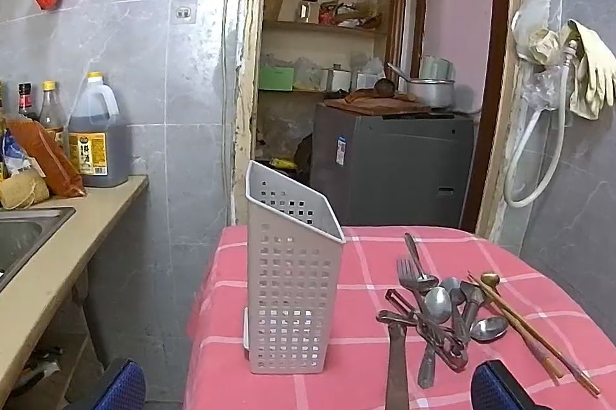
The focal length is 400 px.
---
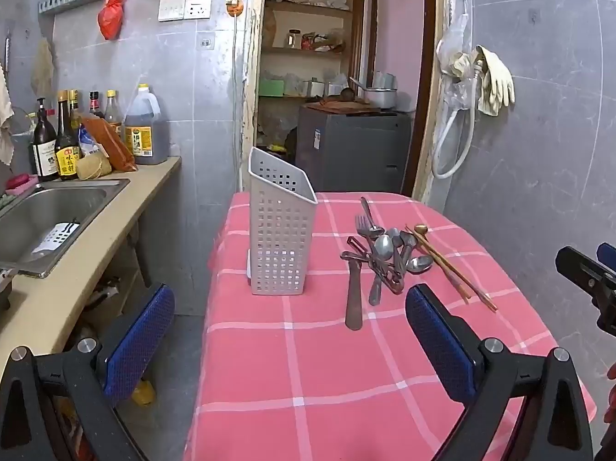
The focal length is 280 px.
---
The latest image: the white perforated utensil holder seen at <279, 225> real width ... 7.0 centimetres
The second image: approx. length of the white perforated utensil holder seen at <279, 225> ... 18.5 centimetres
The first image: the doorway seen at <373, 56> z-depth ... 209.7 centimetres
